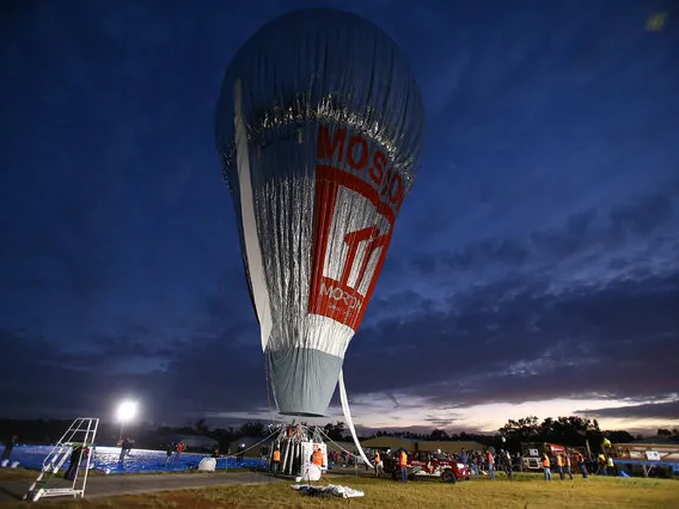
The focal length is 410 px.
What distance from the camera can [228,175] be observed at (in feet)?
66.7

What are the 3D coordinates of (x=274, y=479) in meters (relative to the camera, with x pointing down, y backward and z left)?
(8.96, -16.50, 2.60)

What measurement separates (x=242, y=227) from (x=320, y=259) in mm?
4098

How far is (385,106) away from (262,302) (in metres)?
10.1

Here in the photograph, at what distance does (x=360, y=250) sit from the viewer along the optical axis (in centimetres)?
1886

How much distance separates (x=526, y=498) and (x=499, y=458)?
2713 centimetres

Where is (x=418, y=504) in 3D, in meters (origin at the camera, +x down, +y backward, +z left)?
(6.50, -10.75, -2.06)

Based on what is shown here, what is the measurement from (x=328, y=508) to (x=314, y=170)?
40.8ft

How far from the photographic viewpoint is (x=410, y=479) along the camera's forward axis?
18.6 m

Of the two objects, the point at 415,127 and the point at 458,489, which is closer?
the point at 458,489

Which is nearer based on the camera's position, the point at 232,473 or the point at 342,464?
the point at 232,473

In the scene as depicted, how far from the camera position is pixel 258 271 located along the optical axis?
1759cm

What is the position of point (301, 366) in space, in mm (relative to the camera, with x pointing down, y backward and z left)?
(4627, -17197, 1573)

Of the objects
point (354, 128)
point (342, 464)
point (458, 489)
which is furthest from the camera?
point (342, 464)

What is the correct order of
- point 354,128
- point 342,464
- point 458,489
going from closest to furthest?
point 458,489 < point 354,128 < point 342,464

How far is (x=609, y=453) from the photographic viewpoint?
29.5m

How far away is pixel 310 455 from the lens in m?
17.1

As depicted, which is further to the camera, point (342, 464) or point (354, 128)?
point (342, 464)

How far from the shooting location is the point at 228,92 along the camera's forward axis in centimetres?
1883

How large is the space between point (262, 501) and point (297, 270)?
29.1ft

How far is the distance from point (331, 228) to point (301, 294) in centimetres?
307

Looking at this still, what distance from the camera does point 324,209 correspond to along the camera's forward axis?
17595 millimetres

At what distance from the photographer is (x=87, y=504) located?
894cm
